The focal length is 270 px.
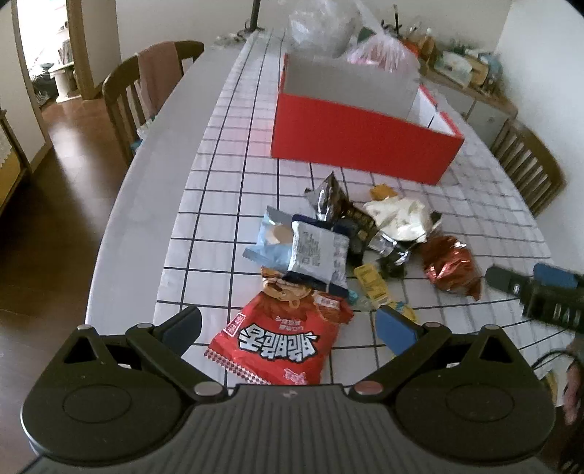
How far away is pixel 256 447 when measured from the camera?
4.1 centimetres

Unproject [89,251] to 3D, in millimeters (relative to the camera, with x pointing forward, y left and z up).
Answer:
(1100, 994, -44)

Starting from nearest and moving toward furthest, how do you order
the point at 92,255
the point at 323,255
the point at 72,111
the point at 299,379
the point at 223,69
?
1. the point at 299,379
2. the point at 323,255
3. the point at 223,69
4. the point at 92,255
5. the point at 72,111

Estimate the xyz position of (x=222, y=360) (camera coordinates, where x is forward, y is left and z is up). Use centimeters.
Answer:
(21.4, 5.7, -10.0)

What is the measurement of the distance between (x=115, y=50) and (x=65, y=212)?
6.840 ft

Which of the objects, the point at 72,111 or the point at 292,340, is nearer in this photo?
the point at 292,340

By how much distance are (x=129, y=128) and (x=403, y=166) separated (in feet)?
2.513

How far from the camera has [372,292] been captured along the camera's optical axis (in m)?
0.268

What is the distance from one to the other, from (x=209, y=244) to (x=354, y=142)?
23.1 cm

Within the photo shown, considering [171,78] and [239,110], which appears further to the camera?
[171,78]

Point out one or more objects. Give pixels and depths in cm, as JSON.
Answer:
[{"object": "open red box", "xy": [361, 145], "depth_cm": 35.3}, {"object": "white packet", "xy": [397, 215], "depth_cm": 27.4}, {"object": "silver-grey packet", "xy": [313, 251], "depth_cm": 25.7}, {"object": "checked tablecloth", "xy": [226, 204], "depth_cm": 32.4}, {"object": "copper foil bag", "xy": [450, 265], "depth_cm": 27.1}]

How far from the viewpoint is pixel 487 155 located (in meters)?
0.534

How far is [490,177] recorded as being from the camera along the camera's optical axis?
0.471 metres

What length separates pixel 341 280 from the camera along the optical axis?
0.250m

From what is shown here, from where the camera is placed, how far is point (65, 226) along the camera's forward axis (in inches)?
44.74

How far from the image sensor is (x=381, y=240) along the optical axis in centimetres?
30.2

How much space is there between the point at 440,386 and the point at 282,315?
177mm

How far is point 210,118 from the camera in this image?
0.430 metres
